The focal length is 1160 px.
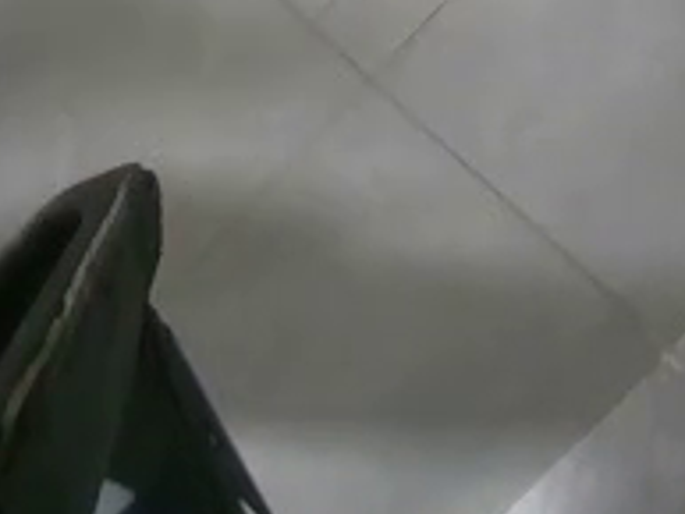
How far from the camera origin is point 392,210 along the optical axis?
698 mm

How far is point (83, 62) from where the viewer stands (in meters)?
0.59

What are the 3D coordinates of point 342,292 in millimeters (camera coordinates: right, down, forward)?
(3, 22, 732)

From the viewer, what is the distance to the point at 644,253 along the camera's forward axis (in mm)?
759

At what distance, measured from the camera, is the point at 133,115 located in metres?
0.62

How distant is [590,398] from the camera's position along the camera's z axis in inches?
33.14

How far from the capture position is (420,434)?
2.719 feet

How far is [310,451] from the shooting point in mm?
815

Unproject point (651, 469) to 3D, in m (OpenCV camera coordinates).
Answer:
(0.242, 0.167, 0.885)

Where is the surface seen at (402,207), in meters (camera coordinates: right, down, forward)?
(0.038, -0.030, 0.697)

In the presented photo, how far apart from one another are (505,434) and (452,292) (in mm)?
153

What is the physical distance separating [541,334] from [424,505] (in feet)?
0.57

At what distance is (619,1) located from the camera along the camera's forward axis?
62.3cm

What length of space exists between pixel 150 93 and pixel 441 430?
0.34 metres

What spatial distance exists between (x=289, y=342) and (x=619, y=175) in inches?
9.18

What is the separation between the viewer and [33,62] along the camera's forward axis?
589mm
